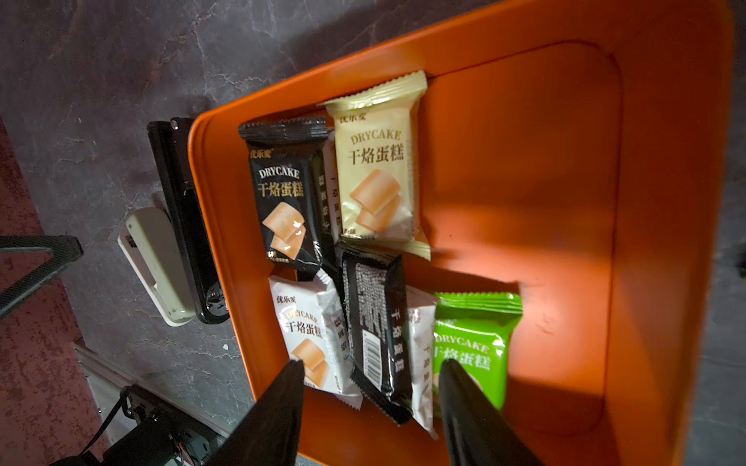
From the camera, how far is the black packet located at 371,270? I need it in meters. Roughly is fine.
0.13m, roughly.

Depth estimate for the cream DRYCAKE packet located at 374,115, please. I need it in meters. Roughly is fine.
Looks like 0.13m.

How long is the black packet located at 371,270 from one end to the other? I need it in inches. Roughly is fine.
It comes to about 3in.

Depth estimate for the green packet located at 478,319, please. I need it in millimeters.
Somewhere near 133mm.

